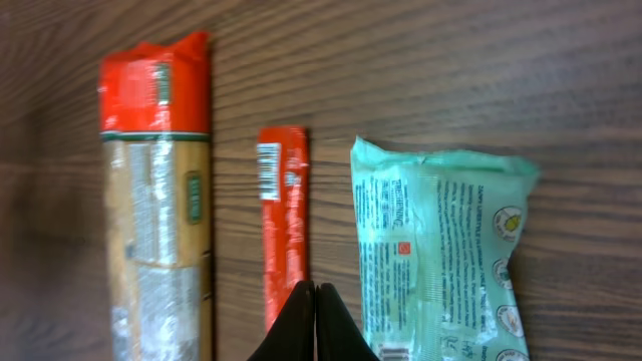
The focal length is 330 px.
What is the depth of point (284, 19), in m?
0.189
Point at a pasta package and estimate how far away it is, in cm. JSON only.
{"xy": [154, 76], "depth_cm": 19.2}
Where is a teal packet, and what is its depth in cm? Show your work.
Position in the image: (439, 201)
Edge pixels: (359, 248), (508, 256)
Apparent size = √((508 − 359)² + (256 − 248)²) = 149 px
Actual size ≈ 6.4 cm
Depth = focal length × actual size / apparent size = 330 × 6.4 / 149 = 14.2 cm
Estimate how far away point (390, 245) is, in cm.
15.0
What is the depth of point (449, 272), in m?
0.137
